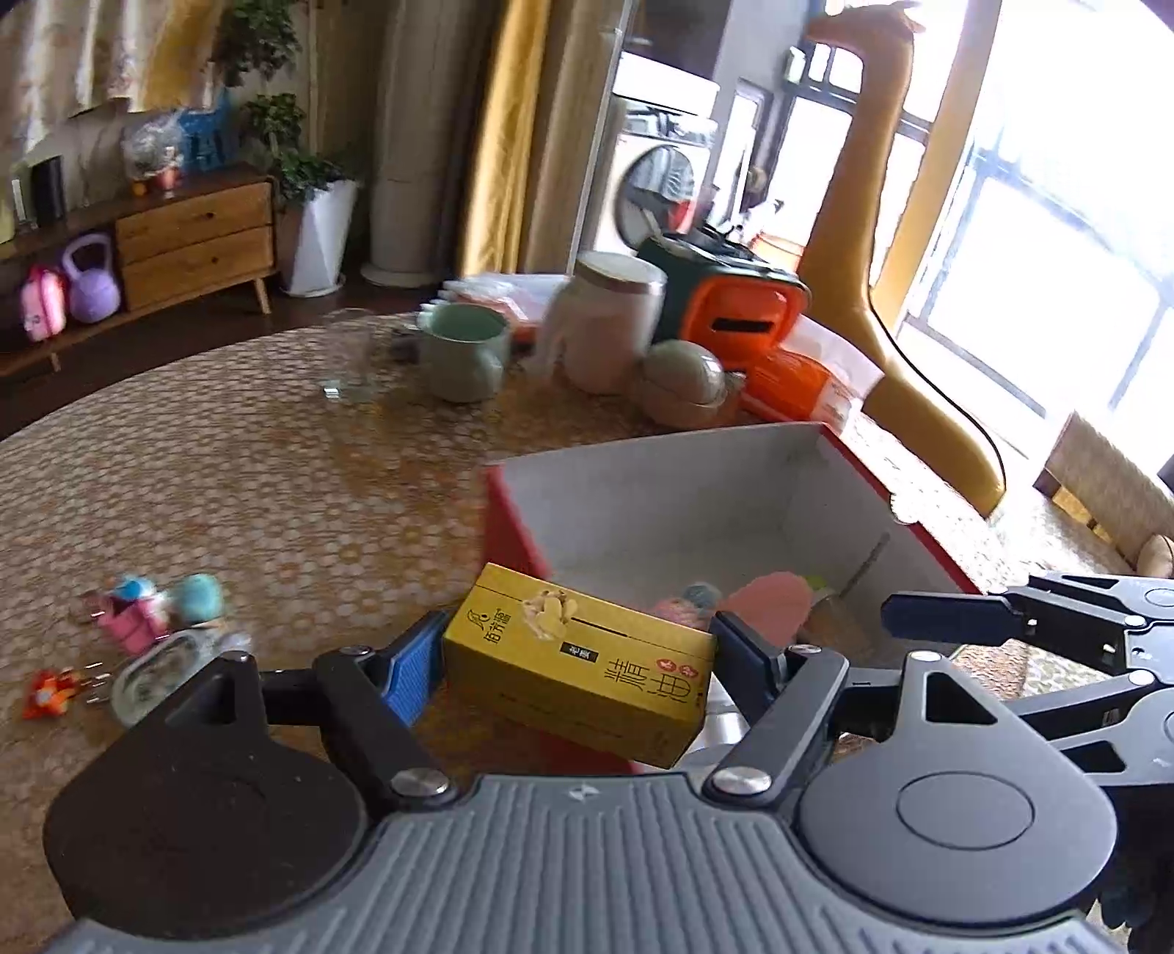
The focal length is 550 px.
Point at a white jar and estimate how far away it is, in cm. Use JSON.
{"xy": [610, 323], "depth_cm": 51.3}
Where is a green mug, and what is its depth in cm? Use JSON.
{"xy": [464, 354], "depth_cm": 46.7}
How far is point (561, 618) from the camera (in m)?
0.138
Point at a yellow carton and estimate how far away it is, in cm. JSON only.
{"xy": [587, 682], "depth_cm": 12.4}
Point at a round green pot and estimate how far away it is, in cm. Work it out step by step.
Position in the image: (683, 380)
Opposite edges: (631, 397), (726, 374)
Apparent span = √((726 − 631)² + (397 − 374)²) = 98 px
Real span ≈ 9.7 cm
Distance from the camera = focal length × real span / apparent span = 550 × 9.7 / 98 = 54.4 cm
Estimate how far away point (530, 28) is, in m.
1.207
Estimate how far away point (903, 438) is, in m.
0.944
